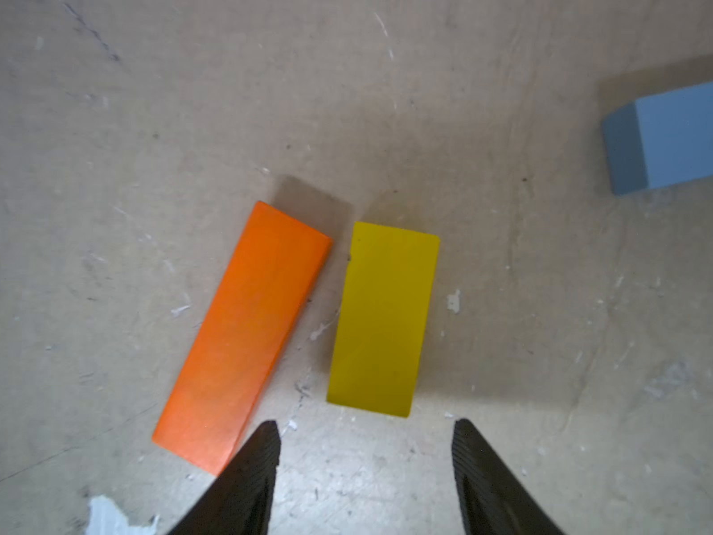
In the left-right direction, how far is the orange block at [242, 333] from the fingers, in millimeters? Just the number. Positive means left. 43
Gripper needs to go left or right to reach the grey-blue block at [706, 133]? right
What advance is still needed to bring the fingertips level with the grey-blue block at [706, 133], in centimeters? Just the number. 4.6
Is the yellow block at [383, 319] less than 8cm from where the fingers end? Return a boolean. true
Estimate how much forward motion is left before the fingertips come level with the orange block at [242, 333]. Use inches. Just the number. 0.9
